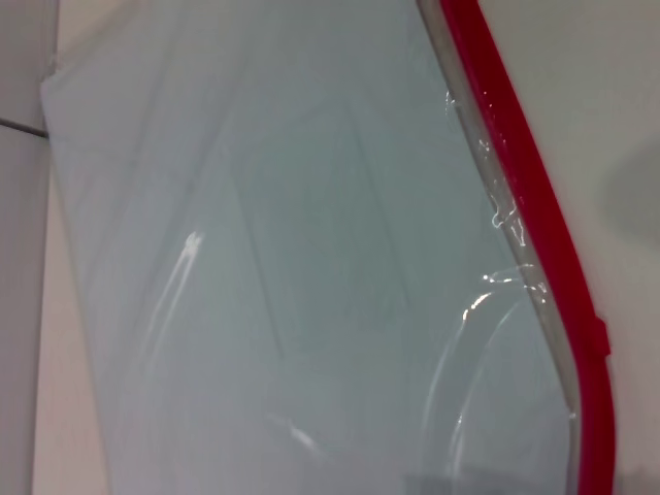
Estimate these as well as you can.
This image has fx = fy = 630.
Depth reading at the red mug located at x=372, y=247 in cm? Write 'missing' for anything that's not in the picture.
missing
What's the distance to the spot at pixel x=437, y=197 from the camera position in cm?
roughly 23.8cm
Can you tell how far the zipper located at x=537, y=227 is from the camera in cm? Write 'missing' for anything that's not in the picture.
roughly 21.6cm
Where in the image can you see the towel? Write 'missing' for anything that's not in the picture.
missing
